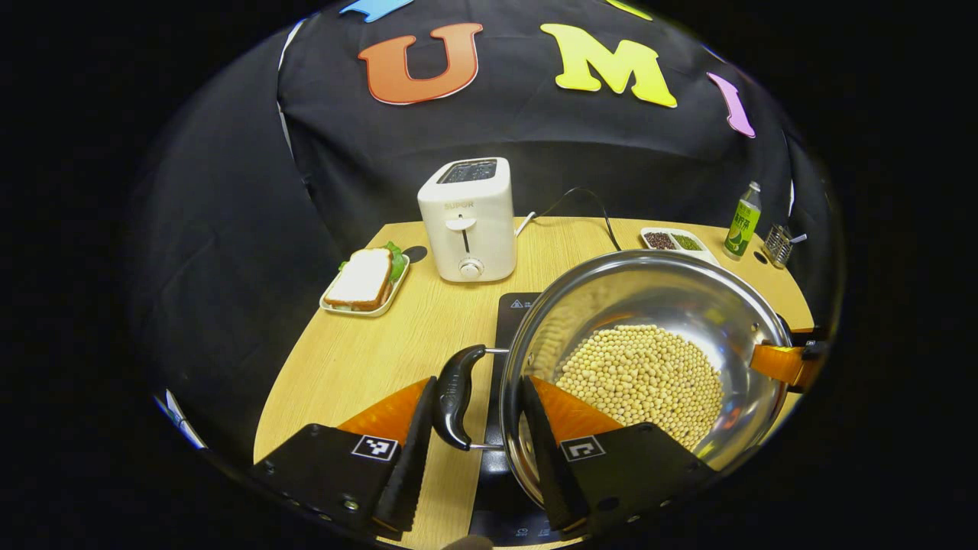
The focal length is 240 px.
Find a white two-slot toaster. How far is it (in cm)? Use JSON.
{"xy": [467, 193], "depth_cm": 26.3}
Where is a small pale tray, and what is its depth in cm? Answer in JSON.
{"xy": [378, 312], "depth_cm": 31.0}
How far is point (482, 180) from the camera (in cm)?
28.9
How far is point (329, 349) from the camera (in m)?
0.274
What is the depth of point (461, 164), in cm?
38.2
